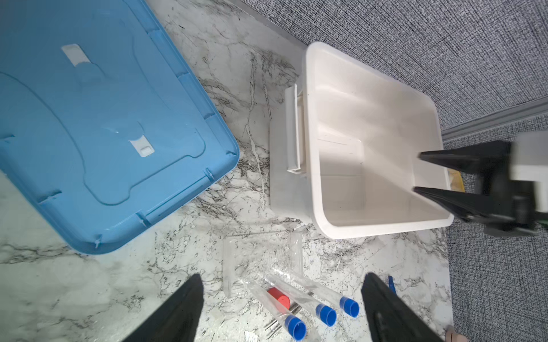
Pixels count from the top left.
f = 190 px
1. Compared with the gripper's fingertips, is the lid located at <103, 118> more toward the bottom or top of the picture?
top
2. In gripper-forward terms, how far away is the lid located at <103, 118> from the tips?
210 mm
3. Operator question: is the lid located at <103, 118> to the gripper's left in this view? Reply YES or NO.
YES
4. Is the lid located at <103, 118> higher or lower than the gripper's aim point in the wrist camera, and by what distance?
up by 35 mm
